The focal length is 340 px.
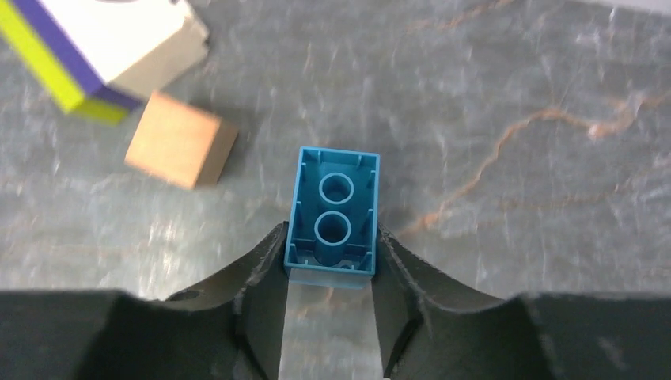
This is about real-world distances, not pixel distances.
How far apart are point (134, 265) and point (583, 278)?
228 millimetres

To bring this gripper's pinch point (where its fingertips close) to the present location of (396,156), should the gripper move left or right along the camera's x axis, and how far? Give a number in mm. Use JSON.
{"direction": "right", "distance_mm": 33}

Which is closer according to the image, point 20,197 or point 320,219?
point 320,219

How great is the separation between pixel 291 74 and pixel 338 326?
12.7 cm

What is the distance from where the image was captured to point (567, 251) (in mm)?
176

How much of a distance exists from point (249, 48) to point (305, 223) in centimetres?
9.2

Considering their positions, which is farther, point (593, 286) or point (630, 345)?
point (593, 286)

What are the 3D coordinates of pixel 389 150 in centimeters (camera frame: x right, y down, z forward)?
(2.8, -2.0, 16.9)

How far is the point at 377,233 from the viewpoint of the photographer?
0.412 ft

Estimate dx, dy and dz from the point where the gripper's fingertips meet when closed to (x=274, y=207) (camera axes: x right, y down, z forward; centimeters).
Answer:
(-2.7, -0.9, 1.8)

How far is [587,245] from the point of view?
176 mm

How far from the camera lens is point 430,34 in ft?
0.554

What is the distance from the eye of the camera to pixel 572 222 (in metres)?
0.176

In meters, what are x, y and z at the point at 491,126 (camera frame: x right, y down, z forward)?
(0.080, -0.033, 0.171)

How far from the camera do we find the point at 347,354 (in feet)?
0.564

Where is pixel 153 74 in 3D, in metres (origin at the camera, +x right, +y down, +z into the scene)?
(-0.077, -0.050, 0.145)

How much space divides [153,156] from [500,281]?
17.3cm

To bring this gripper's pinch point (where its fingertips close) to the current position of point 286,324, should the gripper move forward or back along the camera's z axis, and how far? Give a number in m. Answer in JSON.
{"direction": "forward", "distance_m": 0.020}

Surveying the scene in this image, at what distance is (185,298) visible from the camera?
0.069m

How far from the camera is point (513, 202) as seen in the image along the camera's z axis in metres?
0.173

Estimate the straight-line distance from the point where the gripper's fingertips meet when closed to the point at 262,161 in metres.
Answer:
0.049

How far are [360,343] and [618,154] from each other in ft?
0.540

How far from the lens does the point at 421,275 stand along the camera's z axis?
3.44 inches

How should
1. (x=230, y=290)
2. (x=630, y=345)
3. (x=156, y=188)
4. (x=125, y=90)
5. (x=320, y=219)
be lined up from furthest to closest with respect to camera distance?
(x=156, y=188), (x=125, y=90), (x=320, y=219), (x=230, y=290), (x=630, y=345)

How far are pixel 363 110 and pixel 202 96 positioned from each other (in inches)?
3.07

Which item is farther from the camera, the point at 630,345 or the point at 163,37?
the point at 163,37

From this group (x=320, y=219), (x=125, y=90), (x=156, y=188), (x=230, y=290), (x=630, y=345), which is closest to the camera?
(x=630, y=345)
